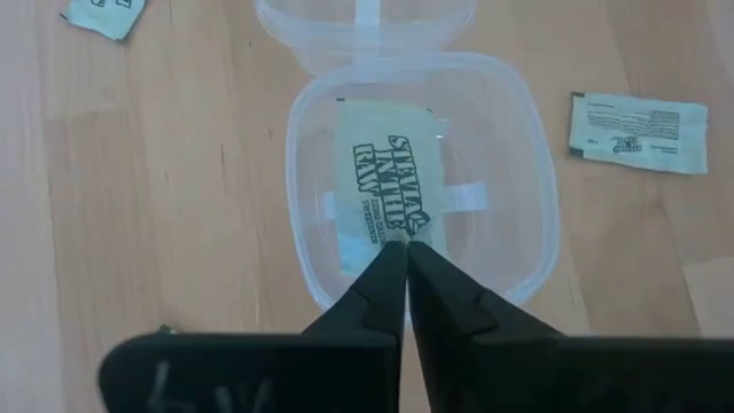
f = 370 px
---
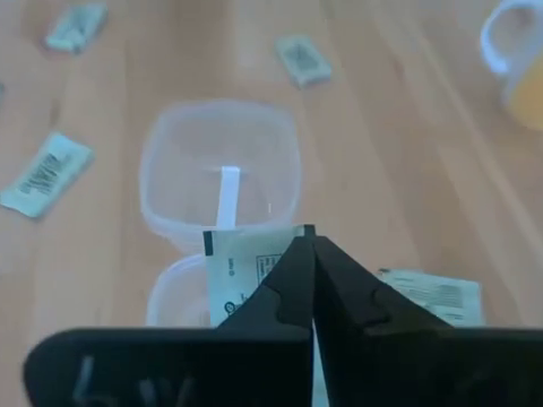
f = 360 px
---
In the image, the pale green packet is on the left.
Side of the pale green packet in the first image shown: right.
